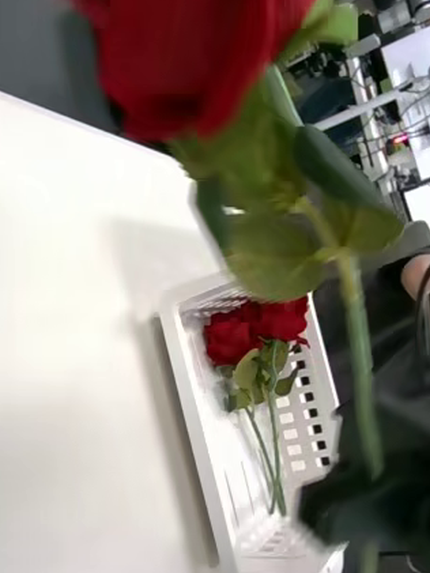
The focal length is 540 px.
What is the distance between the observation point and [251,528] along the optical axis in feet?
2.193

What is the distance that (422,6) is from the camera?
179.6 cm

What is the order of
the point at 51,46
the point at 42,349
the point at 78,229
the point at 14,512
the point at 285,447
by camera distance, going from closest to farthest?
the point at 14,512
the point at 42,349
the point at 78,229
the point at 285,447
the point at 51,46

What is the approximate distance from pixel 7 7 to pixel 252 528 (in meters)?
1.690

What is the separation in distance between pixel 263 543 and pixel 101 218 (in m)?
0.454

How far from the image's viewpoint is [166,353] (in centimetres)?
63.4

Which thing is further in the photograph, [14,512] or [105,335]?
[105,335]

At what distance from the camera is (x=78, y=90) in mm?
1874

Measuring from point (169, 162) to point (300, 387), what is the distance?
38.1 cm

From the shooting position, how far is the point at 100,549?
45.7cm

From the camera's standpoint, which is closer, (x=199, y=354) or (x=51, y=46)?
(x=199, y=354)

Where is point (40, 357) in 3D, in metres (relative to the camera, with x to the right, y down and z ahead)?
(-0.155, 0.063, 0.469)

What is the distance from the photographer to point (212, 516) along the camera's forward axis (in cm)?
57.6

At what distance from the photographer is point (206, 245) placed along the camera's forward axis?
2.617ft

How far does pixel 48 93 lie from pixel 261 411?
4.522 ft

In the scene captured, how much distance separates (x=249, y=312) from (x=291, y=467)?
0.278 metres

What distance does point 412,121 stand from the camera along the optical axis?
2517 millimetres

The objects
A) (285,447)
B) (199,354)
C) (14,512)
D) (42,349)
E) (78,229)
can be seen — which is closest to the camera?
(14,512)

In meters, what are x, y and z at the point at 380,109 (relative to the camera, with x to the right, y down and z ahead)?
(0.793, -0.845, 2.632)

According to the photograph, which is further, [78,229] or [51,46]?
[51,46]

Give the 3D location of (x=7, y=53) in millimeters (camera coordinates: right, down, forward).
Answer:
(-613, -686, 1632)

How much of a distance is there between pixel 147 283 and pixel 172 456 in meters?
0.204

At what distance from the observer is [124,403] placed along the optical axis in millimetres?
544
